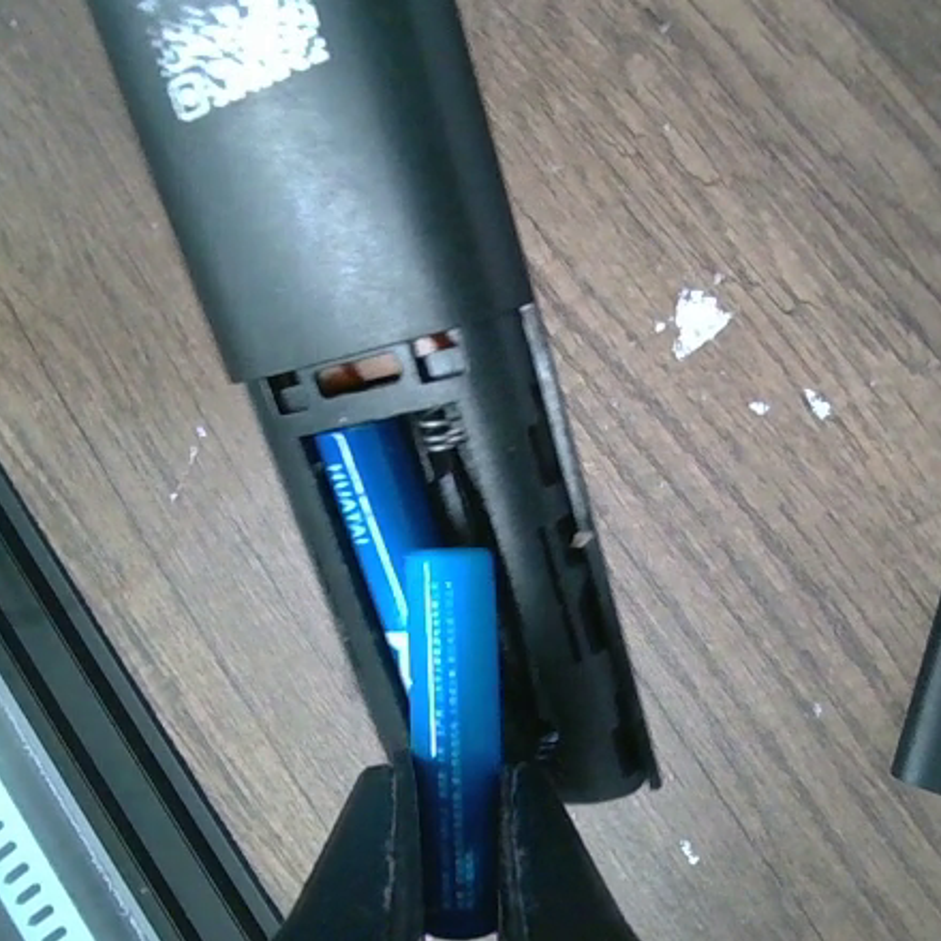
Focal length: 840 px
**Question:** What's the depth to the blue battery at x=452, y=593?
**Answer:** 92 mm

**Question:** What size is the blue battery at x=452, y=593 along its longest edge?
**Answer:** 42 mm

